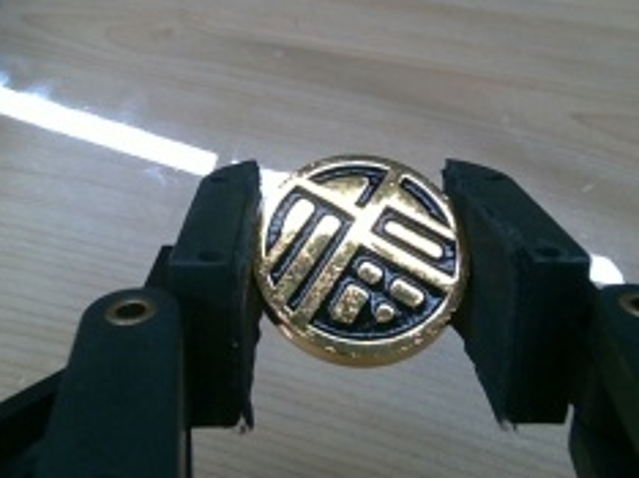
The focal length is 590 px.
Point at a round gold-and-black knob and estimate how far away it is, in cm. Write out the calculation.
Position in the image: (359, 255)
Endpoints: (363, 157), (363, 364)
Size in pixels = 364 - 157 = 207 px
Real size ≈ 3.2 cm
Depth = focal length * real size / size in pixels = 590 * 3.2 / 207 = 9.1 cm
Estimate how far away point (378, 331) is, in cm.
8.3
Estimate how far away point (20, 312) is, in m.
0.18
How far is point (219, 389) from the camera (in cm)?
7.4
